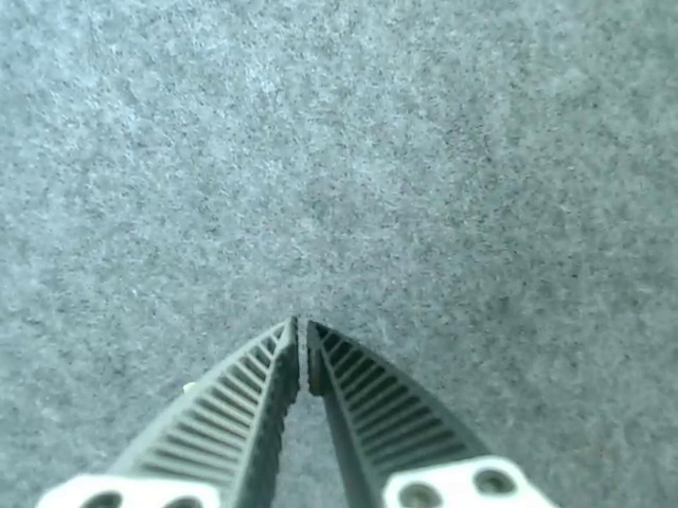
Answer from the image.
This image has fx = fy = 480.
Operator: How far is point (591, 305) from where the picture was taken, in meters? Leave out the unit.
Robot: 0.175
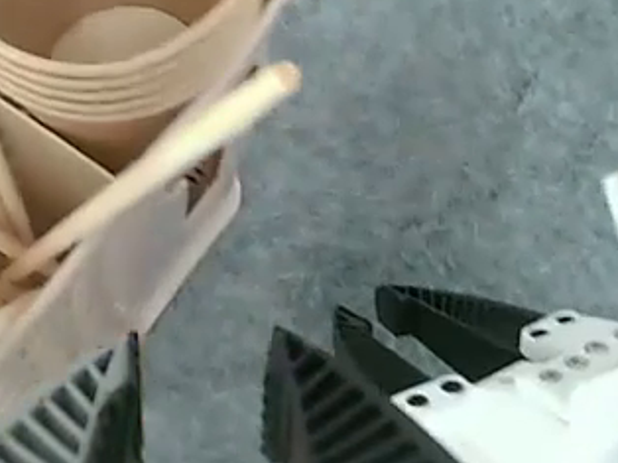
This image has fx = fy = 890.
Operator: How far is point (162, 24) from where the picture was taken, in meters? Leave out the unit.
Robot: 0.258
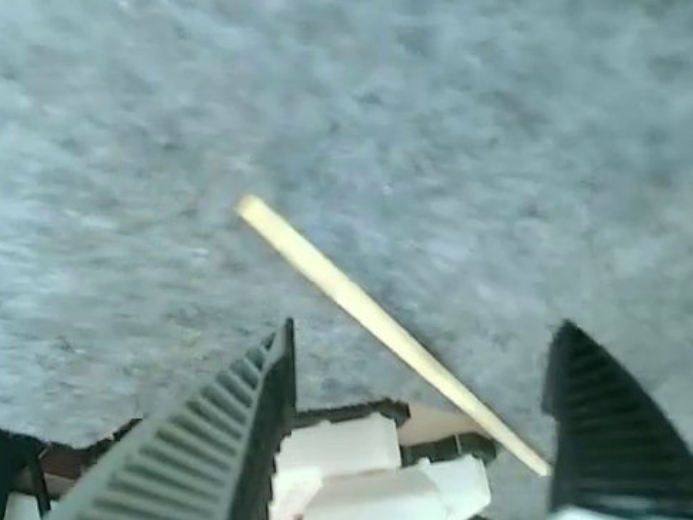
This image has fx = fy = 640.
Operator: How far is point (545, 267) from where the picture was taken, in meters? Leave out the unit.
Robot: 0.150
